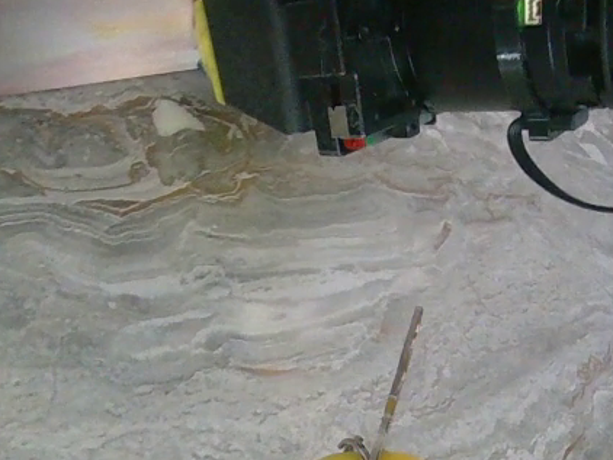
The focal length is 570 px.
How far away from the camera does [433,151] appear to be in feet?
1.10

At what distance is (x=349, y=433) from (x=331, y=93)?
13.2 cm

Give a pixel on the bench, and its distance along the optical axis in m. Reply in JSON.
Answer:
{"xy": [106, 362], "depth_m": 0.185}

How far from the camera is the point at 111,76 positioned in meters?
0.23

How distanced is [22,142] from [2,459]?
0.348 ft

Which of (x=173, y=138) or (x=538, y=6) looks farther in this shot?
(x=173, y=138)

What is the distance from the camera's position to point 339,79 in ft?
0.49

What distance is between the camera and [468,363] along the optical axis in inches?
10.57

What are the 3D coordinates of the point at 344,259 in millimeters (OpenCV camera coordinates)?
(18, 13, 260)

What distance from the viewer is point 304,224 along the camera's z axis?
0.26 meters

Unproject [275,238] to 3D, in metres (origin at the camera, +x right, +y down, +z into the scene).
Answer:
(-0.013, 0.004, 0.245)

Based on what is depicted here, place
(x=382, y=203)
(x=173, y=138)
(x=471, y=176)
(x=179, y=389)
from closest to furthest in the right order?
(x=179, y=389)
(x=173, y=138)
(x=382, y=203)
(x=471, y=176)

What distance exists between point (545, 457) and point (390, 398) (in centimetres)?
10.3

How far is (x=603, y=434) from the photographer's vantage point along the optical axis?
0.975ft

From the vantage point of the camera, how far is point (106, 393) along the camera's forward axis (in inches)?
7.08

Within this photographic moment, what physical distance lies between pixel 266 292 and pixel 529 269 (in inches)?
7.21

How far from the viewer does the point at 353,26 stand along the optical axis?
0.14m

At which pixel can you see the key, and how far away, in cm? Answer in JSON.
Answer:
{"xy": [400, 370], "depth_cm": 23.5}

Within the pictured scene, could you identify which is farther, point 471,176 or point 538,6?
point 471,176
